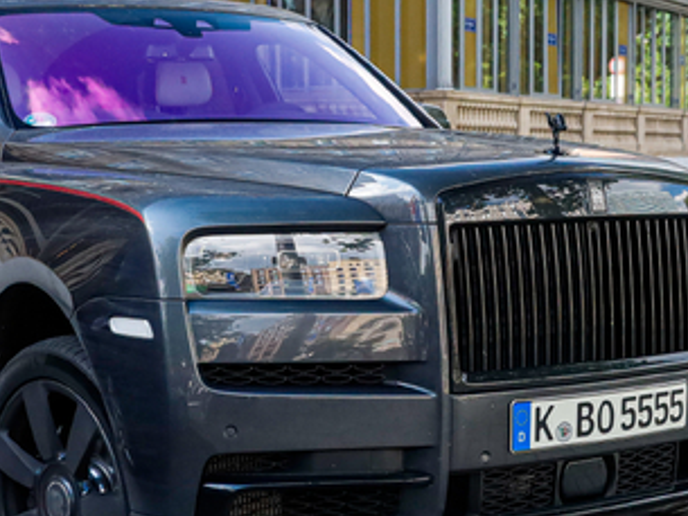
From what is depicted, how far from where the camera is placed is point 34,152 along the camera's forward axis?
420 centimetres

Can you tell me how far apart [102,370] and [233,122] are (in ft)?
4.45

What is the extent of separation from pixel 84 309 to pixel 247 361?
0.49 metres

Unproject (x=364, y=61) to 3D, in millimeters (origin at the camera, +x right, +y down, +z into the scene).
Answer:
(77, -749, 5462)

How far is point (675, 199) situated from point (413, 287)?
0.93 metres

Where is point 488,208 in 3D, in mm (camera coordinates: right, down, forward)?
(345, -119, 3427)

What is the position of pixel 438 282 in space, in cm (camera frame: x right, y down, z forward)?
(22, 6, 333)

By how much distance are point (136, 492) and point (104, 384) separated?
0.89 ft

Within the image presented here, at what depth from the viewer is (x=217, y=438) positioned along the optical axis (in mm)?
3230

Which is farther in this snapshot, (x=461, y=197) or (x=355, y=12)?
(x=355, y=12)

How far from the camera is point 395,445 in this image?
3.29 meters

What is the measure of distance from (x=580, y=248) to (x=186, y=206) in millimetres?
998

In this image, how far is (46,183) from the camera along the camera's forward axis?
12.8 ft

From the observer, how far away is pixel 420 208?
334cm

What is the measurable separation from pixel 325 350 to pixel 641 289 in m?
0.95

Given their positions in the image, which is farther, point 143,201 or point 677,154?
point 677,154

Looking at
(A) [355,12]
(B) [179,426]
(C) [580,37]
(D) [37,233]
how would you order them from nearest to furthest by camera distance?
(B) [179,426] → (D) [37,233] → (A) [355,12] → (C) [580,37]

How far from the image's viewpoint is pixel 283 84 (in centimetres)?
494

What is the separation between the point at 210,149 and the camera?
3.98m

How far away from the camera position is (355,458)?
3.32 m

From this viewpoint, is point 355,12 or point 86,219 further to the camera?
point 355,12

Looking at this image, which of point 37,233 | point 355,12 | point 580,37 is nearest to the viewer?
point 37,233

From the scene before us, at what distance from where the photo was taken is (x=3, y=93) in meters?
4.54
